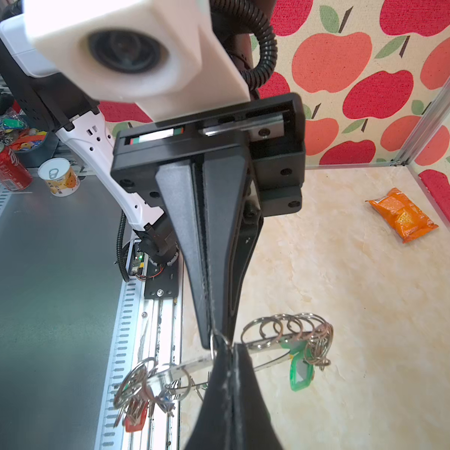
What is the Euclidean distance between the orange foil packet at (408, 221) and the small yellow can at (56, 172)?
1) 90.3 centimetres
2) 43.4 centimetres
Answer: 1
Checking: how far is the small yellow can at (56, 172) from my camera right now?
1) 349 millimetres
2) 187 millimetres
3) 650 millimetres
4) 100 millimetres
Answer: 3
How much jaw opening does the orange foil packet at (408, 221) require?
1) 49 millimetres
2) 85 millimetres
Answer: 2
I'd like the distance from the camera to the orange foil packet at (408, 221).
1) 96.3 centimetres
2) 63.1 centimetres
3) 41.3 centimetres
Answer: 2
